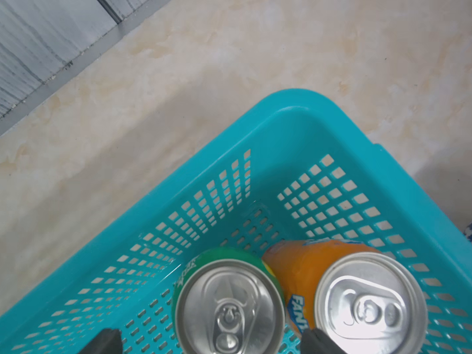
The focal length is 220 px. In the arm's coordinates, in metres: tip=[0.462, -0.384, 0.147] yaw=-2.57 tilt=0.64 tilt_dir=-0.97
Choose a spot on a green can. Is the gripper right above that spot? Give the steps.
Green can: at (230, 318)
Spot straight below the gripper: (204, 325)
Error right in the picture ≈ 0.012 m
Error up in the picture ≈ 0.003 m
Picture right, in the arm's axes = (cos(yaw), sin(yaw)) = (cos(-2.57), sin(-2.57)) = (-0.841, -0.541)
Picture up, in the arm's axes = (-sin(yaw), cos(yaw)) = (0.541, -0.841)
Move = error right × picture right + error up × picture up = 0.012 × (-0.841, -0.541) + 0.003 × (0.541, -0.841) = (-0.008, -0.009) m
New position = tip + move = (0.462, -0.384) + (-0.008, -0.009) = (0.454, -0.393) m
Length of the move = √((-0.008)² + (-0.009)²) = 0.012 m
Lined up (within 0.02 m)? 0.012 < 0.02, so yes
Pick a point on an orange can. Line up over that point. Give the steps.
Orange can: at (370, 312)
Spot straight below the gripper: (204, 325)
Error right in the picture ≈ 0.078 m
Error up in the picture ≈ 0.006 m
Picture right, in the arm's axes = (cos(yaw), sin(yaw)) = (cos(-2.57), sin(-2.57)) = (-0.841, -0.541)
Picture up, in the arm's axes = (-sin(yaw), cos(yaw)) = (0.541, -0.841)
Move = error right × picture right + error up × picture up = 0.078 × (-0.841, -0.541) + 0.006 × (0.541, -0.841) = (-0.062, -0.047) m
New position = tip + move = (0.462, -0.384) + (-0.062, -0.047) = (0.400, -0.431) m
Length of the move = √((-0.062)² + (-0.047)²) = 0.078 m
Lined up already (within 0.02 m)? 0.078 ≥ 0.02, so no
